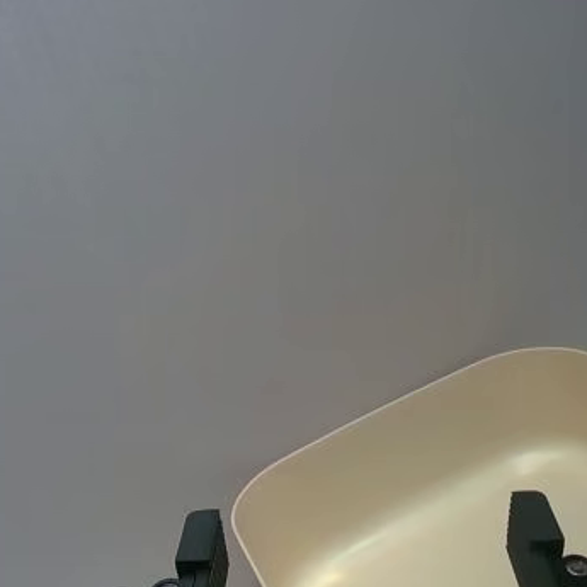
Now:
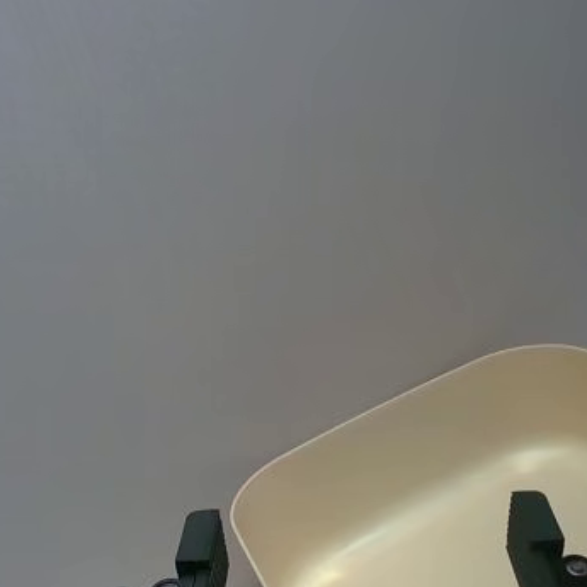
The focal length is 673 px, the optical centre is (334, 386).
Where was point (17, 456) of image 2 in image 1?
[20, 458]
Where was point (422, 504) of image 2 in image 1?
[424, 506]
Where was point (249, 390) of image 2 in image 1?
[251, 392]
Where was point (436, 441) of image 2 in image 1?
[438, 443]
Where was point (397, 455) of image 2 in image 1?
[398, 456]
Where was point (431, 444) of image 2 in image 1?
[433, 446]
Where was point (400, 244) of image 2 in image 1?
[402, 246]
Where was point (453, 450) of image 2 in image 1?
[455, 451]
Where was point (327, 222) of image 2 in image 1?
[329, 224]
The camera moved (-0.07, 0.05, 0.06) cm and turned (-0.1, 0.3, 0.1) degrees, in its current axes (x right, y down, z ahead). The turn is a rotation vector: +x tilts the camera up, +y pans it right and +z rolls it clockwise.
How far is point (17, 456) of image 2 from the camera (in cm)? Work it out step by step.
Match in image 1: (20, 458)
Lens distortion: small
With the camera's turn undone = (20, 458) rotated by (0.1, -0.3, -0.1) degrees = (16, 458)
Parallax in y = 458 - 456 = 2 px, too small to triangulate
Depth by eye ≈ 33.6 cm
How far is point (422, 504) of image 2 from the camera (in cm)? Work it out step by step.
Match in image 1: (424, 506)
Lens distortion: small
With the camera's turn undone = (424, 506) rotated by (0.1, -0.3, -0.1) degrees = (421, 505)
Parallax in x = 421 - 422 = -1 px, too small to triangulate
Depth by eye ≈ 43.3 cm
